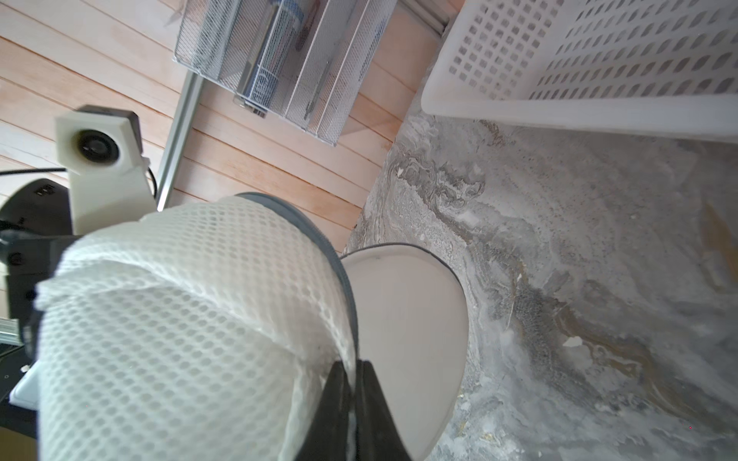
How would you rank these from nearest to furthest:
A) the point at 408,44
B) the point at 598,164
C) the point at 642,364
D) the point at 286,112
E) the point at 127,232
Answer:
1. the point at 127,232
2. the point at 642,364
3. the point at 598,164
4. the point at 286,112
5. the point at 408,44

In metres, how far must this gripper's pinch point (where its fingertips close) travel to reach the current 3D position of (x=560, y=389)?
0.188

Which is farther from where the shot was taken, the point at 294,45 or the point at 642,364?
the point at 294,45

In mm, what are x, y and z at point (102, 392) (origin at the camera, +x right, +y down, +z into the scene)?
(-71, 43, 72)

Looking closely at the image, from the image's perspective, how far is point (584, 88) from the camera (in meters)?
0.239

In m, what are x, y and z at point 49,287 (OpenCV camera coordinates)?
(-0.096, 0.018, 0.081)

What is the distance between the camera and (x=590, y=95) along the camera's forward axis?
23.2 centimetres

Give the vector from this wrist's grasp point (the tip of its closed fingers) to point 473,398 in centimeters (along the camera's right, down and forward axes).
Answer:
(11.2, 10.0, 14.9)

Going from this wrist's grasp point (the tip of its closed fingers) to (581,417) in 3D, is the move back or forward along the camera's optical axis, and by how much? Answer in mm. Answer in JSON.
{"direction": "forward", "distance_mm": 79}

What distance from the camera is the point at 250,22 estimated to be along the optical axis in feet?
1.647

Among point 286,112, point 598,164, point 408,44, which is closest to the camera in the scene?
point 598,164

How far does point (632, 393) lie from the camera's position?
158 mm

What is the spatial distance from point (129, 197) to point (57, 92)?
61.3 cm

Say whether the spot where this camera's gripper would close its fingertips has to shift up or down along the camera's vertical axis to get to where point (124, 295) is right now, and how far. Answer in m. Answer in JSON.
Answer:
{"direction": "up", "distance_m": 0.030}

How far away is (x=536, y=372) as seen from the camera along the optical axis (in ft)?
0.675

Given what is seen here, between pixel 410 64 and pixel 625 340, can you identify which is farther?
pixel 410 64

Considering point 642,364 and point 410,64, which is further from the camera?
point 410,64

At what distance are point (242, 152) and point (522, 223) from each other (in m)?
0.581

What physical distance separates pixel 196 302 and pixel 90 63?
0.709 meters

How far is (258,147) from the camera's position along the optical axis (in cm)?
61.7

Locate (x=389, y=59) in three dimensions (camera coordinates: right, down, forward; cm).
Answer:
(8.7, -38.1, 62.7)

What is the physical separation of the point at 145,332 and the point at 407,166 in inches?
19.14

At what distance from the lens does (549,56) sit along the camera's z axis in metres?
0.287

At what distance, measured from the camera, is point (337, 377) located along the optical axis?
0.082m

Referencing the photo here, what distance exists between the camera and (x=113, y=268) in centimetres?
8.3

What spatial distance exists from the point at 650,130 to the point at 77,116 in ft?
0.922

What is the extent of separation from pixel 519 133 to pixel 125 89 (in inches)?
28.38
